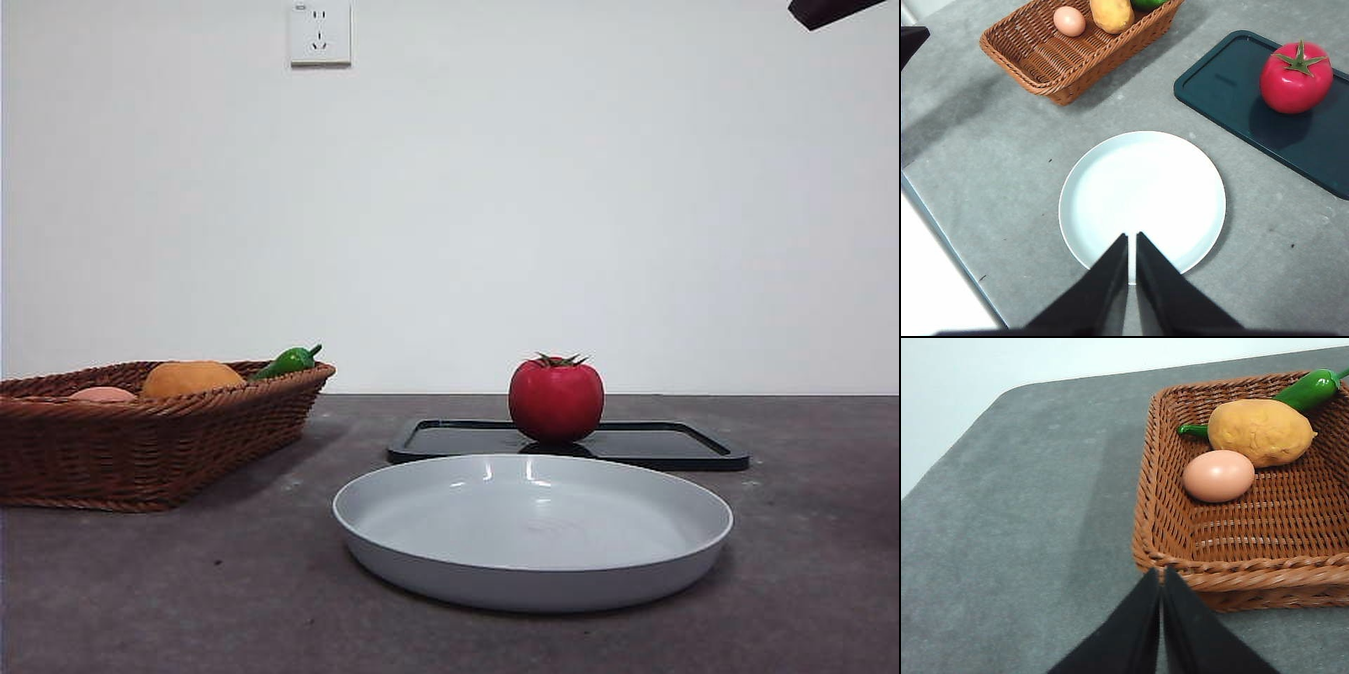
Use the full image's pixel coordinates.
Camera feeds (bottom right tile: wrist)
Could you figure out which of the wicker basket located at (1165, 528) and the green pepper located at (1312, 388) is farther away? That would be the green pepper.
For a 10 cm opening, is the pale egg located at (1218, 475) narrow enough? yes
Estimate the distance from the camera to the pale egg located at (1218, 475). 30.6 cm.
Report the point-to-point distance between the wicker basket located at (1165, 528) and the green pepper located at (1312, 388). About 21.8 cm.
